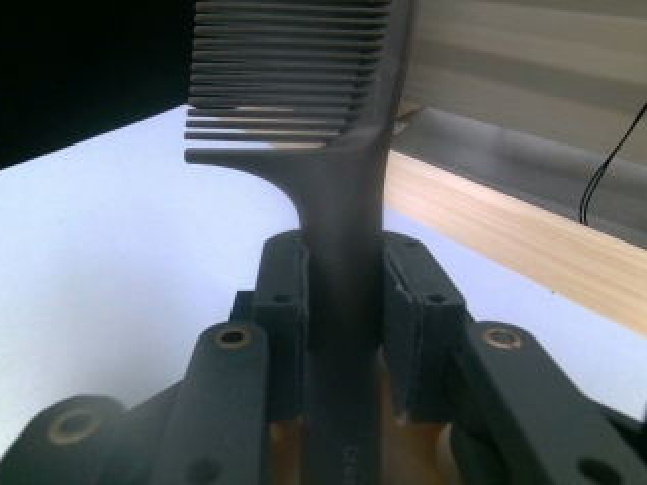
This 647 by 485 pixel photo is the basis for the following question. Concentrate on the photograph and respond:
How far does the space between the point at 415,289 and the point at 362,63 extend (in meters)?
0.044

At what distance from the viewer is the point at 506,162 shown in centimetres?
171.0

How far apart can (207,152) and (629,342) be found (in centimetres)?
22.0

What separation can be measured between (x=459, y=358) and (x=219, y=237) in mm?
231

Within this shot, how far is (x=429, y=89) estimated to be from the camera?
1533 mm

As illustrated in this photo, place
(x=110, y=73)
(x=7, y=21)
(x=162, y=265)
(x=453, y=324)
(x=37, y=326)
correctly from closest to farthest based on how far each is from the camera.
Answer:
(x=453, y=324) < (x=37, y=326) < (x=162, y=265) < (x=7, y=21) < (x=110, y=73)

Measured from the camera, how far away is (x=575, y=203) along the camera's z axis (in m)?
1.474

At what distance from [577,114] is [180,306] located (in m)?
1.310

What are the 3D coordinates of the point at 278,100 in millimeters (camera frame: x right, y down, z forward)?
(-9, -28, 85)

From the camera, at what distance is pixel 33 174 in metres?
0.361

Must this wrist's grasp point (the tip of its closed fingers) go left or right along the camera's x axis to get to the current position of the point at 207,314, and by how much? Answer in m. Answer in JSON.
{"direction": "left", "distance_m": 0.065}

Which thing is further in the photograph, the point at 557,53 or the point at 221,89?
the point at 557,53

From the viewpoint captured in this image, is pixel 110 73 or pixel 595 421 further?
pixel 110 73

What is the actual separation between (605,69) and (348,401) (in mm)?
1338

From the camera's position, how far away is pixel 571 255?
29.2 cm

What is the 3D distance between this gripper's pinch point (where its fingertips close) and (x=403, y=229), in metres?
0.182

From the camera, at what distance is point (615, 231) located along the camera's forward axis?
1331 mm

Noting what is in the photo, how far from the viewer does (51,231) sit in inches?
11.62

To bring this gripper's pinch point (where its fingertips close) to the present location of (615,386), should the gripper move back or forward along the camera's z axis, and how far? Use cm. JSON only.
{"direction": "forward", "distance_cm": 8.1}

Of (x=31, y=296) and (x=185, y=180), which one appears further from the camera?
(x=185, y=180)

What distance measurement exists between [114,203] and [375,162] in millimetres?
291

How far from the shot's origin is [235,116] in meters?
0.085

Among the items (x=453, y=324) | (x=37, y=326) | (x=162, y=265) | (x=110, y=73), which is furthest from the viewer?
(x=110, y=73)

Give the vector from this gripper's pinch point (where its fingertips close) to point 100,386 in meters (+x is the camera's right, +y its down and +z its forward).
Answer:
(-0.107, 0.059, 0.085)

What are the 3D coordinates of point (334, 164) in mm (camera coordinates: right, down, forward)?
(2, -15, 84)

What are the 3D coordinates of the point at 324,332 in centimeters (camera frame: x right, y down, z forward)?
(0.0, 1.9, 9.1)

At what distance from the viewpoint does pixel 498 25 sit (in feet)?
4.143
